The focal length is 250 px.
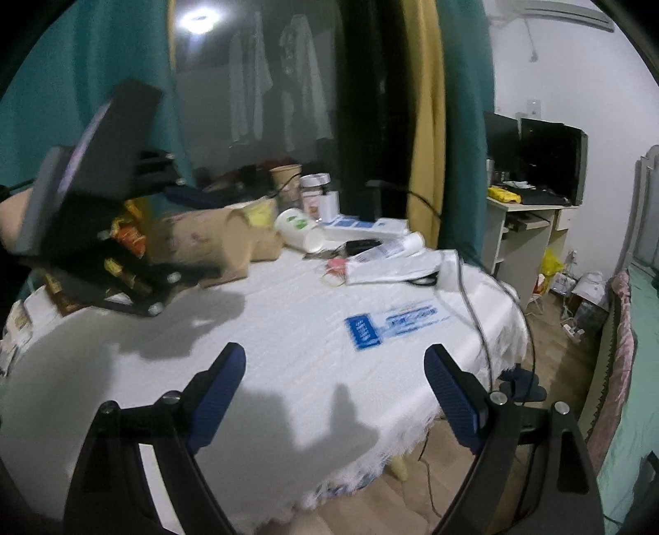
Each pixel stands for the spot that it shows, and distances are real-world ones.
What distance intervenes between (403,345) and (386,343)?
18 millimetres

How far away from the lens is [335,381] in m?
0.226

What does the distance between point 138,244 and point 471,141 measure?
0.993 metres

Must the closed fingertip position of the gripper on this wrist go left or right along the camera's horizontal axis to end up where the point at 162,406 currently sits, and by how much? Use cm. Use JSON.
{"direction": "left", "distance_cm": 5.7}

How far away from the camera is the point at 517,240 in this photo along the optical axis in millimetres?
1080

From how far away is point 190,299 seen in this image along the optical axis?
14.50 inches

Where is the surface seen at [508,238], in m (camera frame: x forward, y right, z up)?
(1.106, 0.938, 0.196)

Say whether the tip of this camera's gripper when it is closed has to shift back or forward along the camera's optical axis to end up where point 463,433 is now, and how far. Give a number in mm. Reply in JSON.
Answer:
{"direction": "back", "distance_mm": 64}

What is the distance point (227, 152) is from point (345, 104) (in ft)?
1.920

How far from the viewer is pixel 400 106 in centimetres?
82.5

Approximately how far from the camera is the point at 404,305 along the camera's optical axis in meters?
0.309

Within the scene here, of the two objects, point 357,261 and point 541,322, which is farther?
point 541,322

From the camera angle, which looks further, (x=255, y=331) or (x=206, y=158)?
(x=206, y=158)

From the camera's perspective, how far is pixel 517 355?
1.089 feet

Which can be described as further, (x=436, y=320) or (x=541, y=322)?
(x=541, y=322)

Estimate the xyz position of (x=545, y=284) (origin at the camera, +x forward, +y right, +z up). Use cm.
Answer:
(119.6, 136.0, -5.6)

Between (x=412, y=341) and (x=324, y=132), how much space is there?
1197mm

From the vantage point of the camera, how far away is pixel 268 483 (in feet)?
0.461

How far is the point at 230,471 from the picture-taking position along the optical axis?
5.75 inches

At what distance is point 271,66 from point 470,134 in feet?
3.021

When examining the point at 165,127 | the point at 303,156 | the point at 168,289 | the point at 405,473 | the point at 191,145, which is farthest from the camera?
the point at 303,156

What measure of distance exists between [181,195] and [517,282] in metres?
1.570

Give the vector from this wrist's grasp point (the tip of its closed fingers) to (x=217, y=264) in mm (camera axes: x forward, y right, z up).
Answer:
(60, -95, 45)

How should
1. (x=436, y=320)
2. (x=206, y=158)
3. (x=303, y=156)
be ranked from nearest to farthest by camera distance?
(x=436, y=320)
(x=206, y=158)
(x=303, y=156)

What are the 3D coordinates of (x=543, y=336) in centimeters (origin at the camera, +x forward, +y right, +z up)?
(106.9, 123.7, -35.6)

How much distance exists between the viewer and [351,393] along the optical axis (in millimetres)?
211

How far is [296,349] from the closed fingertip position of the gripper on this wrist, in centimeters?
14.9
